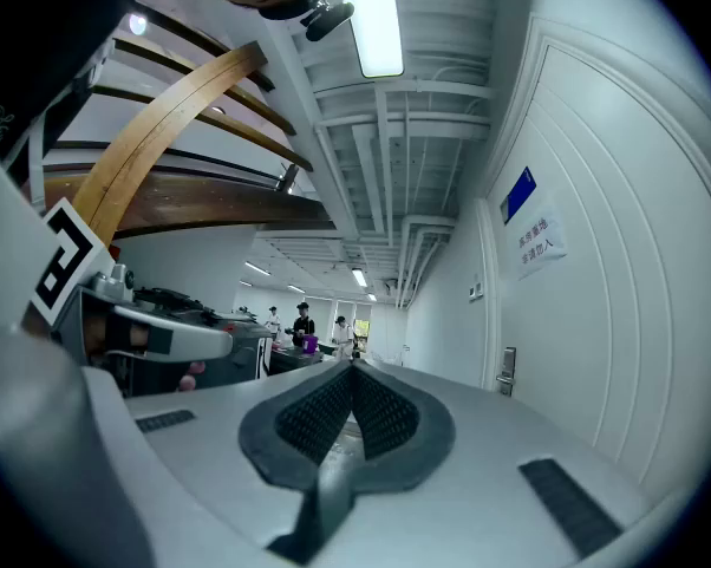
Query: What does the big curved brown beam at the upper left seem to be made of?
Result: It seems to be made of wood.
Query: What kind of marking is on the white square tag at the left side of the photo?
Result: A bold black blocky pattern
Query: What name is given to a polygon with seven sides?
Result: A heptagon
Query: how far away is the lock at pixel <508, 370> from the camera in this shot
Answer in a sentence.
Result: The image puts the lock at pixel <508, 370> at a depth of 0.57 metres.
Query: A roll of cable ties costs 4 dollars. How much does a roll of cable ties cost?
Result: A roll of cable ties costs 4 dollars.
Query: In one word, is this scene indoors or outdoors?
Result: Indoors
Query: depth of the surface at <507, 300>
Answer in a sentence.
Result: The distance between the lens and the surface at <507, 300> is 0.68 metres.
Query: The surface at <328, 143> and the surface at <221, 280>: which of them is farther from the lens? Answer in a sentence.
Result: Of the surface at <328, 143> and the surface at <221, 280>, the camera is farther from the surface at <221, 280>.
